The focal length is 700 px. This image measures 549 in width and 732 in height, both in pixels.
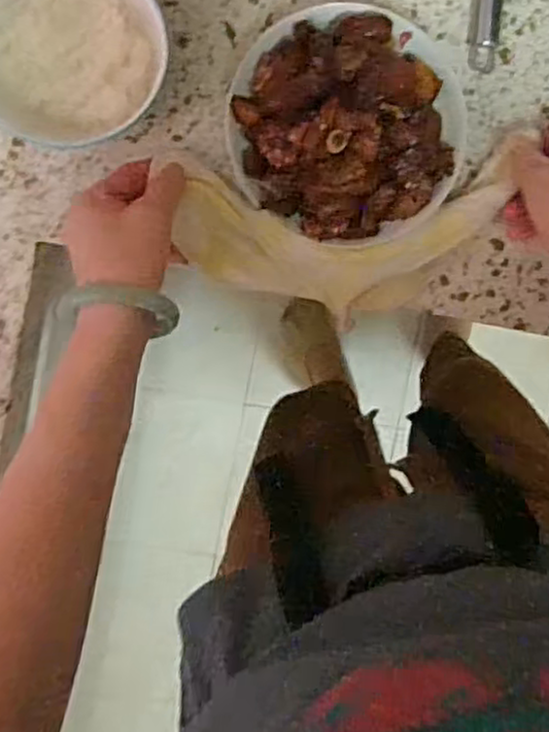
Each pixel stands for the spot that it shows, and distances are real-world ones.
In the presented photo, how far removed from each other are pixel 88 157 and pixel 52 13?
10.1 centimetres

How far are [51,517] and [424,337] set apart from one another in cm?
102.3

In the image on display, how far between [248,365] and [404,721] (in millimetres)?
1090

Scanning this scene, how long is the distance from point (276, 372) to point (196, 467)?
0.22 m

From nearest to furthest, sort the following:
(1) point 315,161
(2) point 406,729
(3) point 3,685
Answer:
(2) point 406,729, (3) point 3,685, (1) point 315,161

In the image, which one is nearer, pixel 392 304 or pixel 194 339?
pixel 392 304

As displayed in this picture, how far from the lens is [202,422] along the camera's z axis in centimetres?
138.0

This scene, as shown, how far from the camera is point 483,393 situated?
2.649ft

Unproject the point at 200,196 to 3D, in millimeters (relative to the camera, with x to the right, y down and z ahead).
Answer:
(-51, -118, 478)

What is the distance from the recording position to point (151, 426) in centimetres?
137.8

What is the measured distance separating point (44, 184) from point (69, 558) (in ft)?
0.84

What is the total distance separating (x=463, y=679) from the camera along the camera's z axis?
1.006 feet

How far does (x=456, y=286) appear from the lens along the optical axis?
52.3cm

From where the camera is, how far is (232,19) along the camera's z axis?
476mm

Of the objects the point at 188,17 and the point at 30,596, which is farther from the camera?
the point at 188,17

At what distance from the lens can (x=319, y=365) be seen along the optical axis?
1.34m

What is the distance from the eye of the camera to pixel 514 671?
12.13 inches

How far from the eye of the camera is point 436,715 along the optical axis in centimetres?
28.7

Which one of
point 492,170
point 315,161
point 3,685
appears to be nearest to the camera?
point 3,685

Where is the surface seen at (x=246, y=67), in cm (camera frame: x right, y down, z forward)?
(-2.1, -20.7, 46.2)

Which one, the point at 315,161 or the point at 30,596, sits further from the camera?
the point at 315,161

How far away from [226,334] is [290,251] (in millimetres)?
869

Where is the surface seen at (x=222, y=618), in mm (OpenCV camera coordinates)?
(-31, 158, 500)
